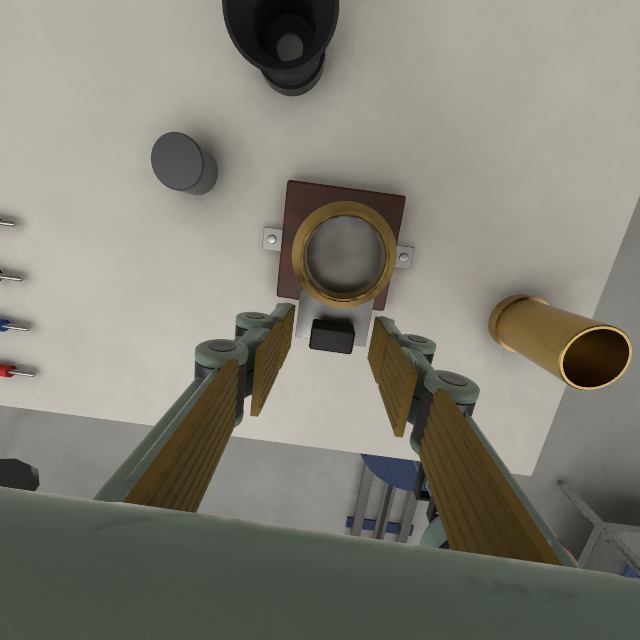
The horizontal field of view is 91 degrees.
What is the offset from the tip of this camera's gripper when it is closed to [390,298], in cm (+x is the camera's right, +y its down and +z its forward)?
(7.3, -3.9, 15.5)

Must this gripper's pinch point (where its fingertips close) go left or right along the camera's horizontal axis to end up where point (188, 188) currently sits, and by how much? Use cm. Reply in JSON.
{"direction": "left", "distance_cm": 13.1}

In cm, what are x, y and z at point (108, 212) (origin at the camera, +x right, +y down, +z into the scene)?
(-23.0, -11.7, 33.8)

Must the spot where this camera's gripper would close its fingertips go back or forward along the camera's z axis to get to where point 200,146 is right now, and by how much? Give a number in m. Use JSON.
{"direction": "forward", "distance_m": 0.089}

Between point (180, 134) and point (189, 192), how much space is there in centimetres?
4.9

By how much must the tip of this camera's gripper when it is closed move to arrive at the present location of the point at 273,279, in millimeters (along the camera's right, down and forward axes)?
(-60, -61, 153)

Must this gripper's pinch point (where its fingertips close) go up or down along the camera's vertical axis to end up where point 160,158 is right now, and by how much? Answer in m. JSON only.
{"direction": "up", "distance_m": 0.163}

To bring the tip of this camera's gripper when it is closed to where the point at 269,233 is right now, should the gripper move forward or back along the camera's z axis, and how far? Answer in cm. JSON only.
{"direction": "forward", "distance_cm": 13.6}

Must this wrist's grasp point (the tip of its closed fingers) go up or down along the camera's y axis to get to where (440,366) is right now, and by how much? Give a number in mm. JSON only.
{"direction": "down", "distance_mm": 41}

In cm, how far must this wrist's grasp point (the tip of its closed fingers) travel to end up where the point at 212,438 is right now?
11.4

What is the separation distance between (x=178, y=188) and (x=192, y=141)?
4.3 cm

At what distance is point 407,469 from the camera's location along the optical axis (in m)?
1.117

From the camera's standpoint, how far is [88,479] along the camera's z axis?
1.498 meters

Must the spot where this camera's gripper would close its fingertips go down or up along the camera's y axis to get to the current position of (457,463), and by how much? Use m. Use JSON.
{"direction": "down", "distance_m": 0.028}

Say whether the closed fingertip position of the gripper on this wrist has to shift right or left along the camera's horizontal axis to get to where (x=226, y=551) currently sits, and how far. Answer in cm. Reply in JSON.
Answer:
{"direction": "left", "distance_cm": 1.6}

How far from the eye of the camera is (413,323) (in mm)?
361

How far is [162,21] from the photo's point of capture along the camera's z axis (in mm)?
290

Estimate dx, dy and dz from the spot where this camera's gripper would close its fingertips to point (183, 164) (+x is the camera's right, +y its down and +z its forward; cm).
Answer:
(-13.3, -15.8, 8.6)

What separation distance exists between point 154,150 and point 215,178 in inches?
2.25

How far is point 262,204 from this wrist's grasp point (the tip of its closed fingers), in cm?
20.3
